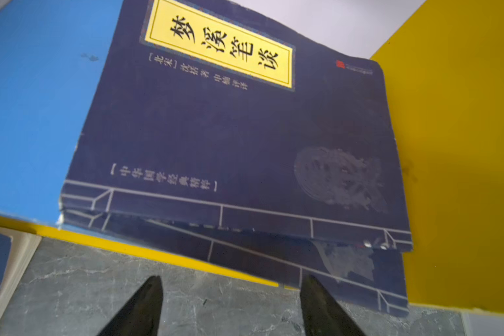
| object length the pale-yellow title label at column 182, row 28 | 9.2 cm |
